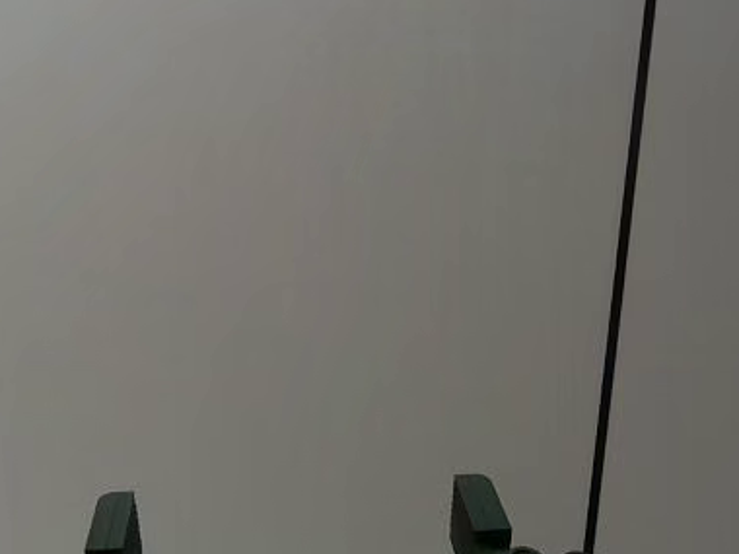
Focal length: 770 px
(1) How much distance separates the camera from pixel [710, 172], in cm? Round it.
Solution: It's about 32 cm away.
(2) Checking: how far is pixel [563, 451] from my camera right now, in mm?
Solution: Close to 341 mm.
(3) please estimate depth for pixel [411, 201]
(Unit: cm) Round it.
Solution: Estimated at 35 cm.
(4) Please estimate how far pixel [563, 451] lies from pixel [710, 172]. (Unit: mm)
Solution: I'd say 130 mm.
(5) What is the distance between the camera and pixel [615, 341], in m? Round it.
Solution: Close to 0.33 m.
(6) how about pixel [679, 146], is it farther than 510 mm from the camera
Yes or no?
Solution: no
